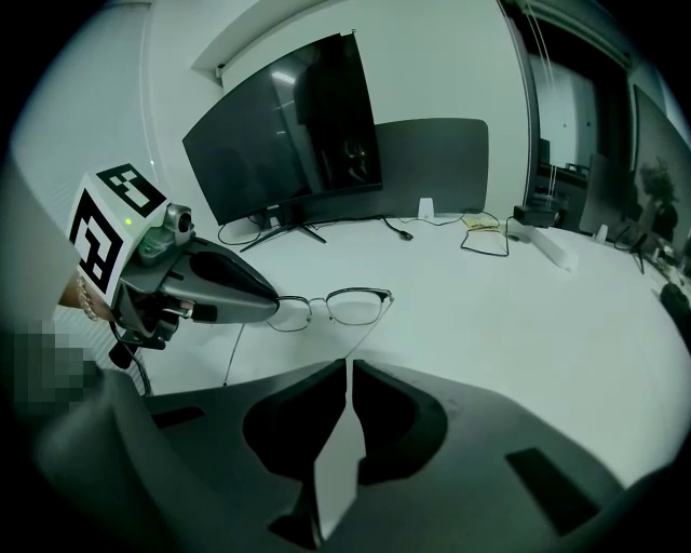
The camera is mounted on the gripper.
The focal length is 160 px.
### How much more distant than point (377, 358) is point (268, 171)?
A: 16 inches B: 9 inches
B

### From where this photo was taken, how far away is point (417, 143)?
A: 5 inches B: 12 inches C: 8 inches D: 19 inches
B

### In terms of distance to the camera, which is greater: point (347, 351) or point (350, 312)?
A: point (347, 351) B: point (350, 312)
B

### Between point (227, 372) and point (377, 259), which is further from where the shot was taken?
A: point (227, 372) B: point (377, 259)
B

